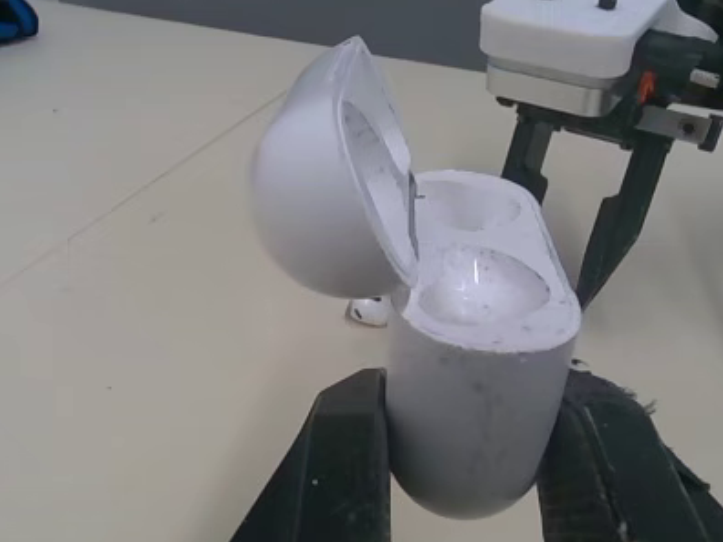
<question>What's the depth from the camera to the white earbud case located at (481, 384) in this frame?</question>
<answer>71 mm.</answer>
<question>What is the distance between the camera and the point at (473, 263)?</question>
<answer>80 mm.</answer>
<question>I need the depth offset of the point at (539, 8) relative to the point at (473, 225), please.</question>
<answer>138 mm.</answer>
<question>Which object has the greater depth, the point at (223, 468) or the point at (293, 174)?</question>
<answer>The point at (223, 468).</answer>
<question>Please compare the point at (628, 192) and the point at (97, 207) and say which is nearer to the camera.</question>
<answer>The point at (628, 192).</answer>
